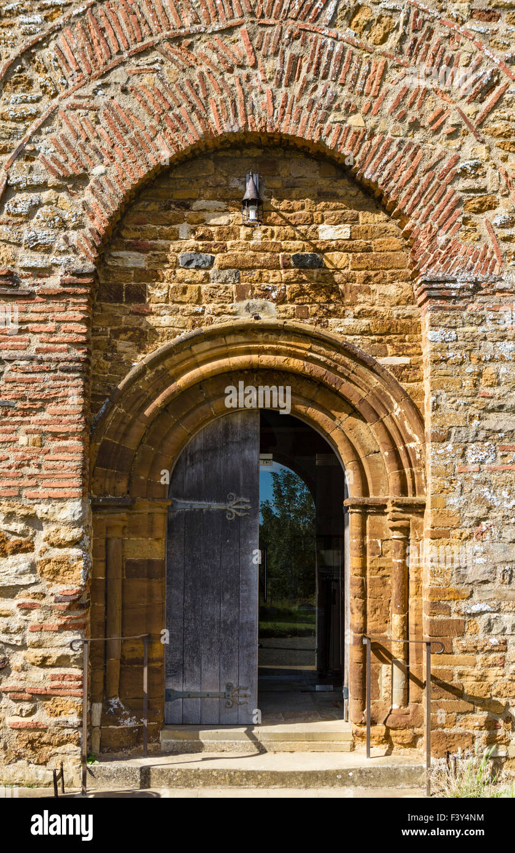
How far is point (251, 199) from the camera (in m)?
4.926
